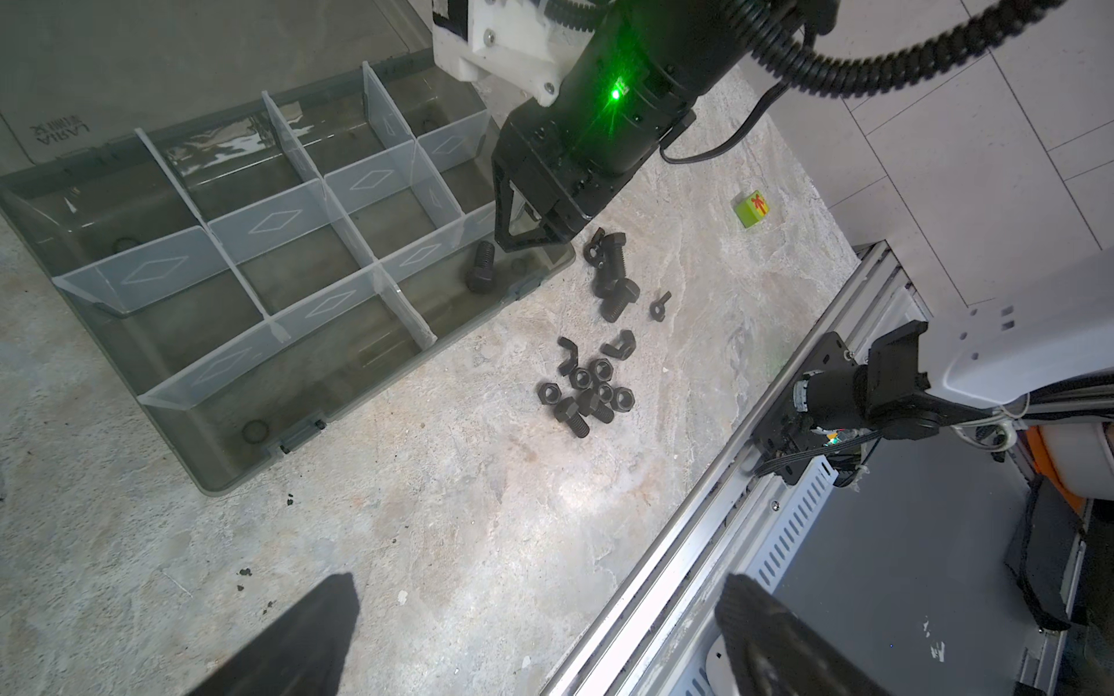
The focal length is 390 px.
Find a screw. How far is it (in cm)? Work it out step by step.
Pixel: (481, 274)
Opposite edges: (479, 242), (479, 293)
Apparent size = 293 - 242 = 51 px
Real size: about 4.2 cm
Distance = focal length * real size / apparent size = 390 * 4.2 / 51 = 32.1 cm
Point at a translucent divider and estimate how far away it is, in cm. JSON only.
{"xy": [168, 264], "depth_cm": 23.7}
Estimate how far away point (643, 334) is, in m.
0.403
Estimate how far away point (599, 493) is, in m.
0.354
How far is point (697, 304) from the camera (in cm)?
43.7
